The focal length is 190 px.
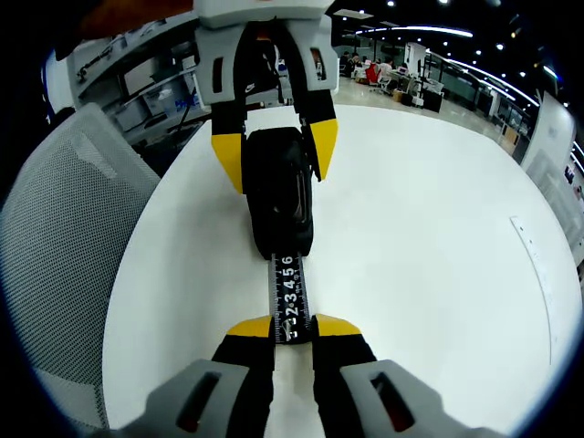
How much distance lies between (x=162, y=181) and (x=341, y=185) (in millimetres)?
271

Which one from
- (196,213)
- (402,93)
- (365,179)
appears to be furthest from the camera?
(402,93)

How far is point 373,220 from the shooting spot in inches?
7.07

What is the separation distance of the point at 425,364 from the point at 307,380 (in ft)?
0.292

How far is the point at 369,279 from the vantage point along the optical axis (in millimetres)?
141

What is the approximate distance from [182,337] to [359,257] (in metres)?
0.160

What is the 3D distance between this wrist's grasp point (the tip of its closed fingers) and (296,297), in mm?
14

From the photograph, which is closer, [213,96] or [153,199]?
[213,96]

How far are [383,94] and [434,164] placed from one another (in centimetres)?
486.4

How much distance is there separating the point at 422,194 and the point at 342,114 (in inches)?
11.43

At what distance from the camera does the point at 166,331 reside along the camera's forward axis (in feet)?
0.379

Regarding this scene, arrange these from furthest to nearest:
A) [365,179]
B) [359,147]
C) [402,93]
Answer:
[402,93] > [359,147] > [365,179]

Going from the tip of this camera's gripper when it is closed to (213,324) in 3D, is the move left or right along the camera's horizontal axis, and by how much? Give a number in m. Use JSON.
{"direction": "left", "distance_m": 0.064}

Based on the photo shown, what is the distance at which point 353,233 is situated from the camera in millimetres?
171

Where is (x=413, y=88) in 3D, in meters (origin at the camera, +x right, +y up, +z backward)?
(2.672, 3.077, -2.848)

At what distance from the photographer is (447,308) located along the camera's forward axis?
0.114 meters

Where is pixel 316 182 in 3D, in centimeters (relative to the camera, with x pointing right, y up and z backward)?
(2.6, 5.1, -22.1)

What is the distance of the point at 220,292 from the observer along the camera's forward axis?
0.460ft

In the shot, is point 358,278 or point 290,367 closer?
point 290,367

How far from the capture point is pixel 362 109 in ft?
1.382

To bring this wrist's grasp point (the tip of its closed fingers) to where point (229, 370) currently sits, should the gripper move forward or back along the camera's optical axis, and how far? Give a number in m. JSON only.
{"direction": "back", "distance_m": 0.072}

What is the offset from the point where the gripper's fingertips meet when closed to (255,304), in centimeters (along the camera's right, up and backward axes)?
(-3.3, 0.3, -0.8)

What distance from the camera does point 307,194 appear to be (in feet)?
0.414

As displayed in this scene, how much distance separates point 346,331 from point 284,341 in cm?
4.4

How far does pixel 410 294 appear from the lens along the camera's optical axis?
129 mm

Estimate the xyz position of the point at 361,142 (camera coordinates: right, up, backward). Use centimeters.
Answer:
(11.3, 13.9, -28.8)

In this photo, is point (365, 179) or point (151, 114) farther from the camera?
point (151, 114)
